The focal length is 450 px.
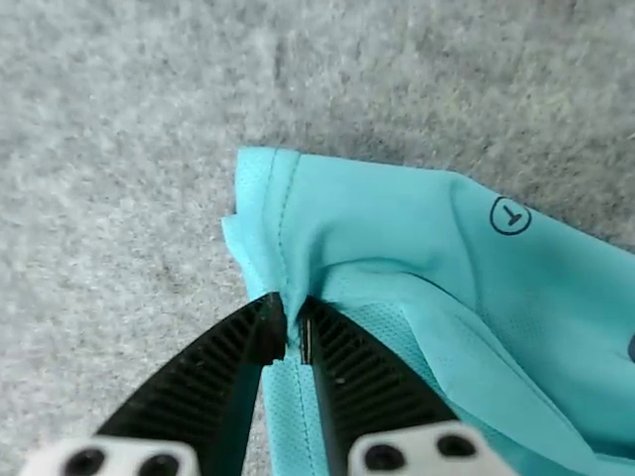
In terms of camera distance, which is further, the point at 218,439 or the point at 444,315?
the point at 444,315

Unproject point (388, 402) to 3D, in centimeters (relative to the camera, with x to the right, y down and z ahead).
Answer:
(1.6, 3.3, 8.8)

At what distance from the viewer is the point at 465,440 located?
7.6 cm

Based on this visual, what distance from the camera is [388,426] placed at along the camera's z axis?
82 mm

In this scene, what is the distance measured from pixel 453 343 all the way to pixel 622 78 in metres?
0.084

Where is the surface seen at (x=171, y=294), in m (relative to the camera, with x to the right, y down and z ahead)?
(-0.042, 0.019, 0.140)

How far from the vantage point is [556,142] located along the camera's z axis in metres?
0.124

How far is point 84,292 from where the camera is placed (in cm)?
14.0

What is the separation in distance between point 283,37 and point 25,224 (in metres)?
0.092

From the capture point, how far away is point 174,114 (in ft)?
0.401

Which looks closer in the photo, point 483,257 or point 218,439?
point 218,439

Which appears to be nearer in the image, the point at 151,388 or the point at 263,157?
the point at 151,388

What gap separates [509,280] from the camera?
0.130 m

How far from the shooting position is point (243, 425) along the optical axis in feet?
0.317

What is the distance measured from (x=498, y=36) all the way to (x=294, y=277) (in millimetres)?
83

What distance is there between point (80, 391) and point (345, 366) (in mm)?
103

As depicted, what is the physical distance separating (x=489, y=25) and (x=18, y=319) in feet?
0.532

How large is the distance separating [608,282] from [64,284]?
15.9cm

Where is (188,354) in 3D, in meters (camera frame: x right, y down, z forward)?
(-0.026, 0.027, 0.101)

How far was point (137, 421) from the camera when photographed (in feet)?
0.274

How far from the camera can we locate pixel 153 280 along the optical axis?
139 mm
